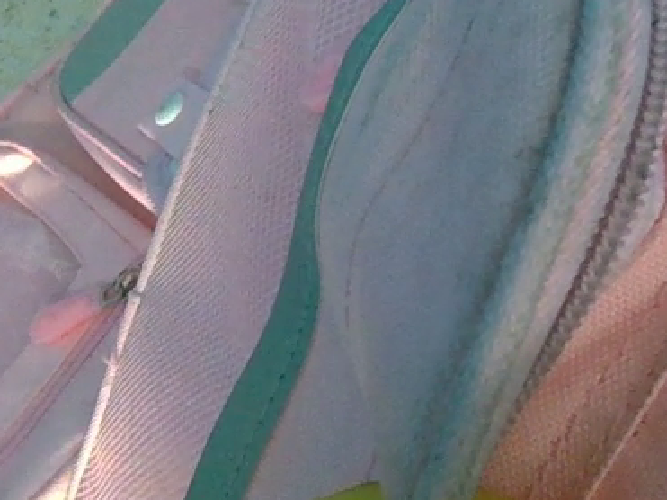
[INFO] the surface at (448,335) distance to camera: 7.6 cm
[INFO] d_depth(the surface at (22,0), the surface at (525,292)): 32.5 cm
[INFO] the surface at (22,0) → the surface at (448,335) length: 39.2 cm
[INFO] camera depth of the surface at (569,385): 8.2 cm
[INFO] the surface at (644,353) distance from viewpoint: 8.4 cm
[INFO] the surface at (518,227) depth from viewpoint: 7.2 cm
[INFO] distance camera to the surface at (624,364): 8.4 cm
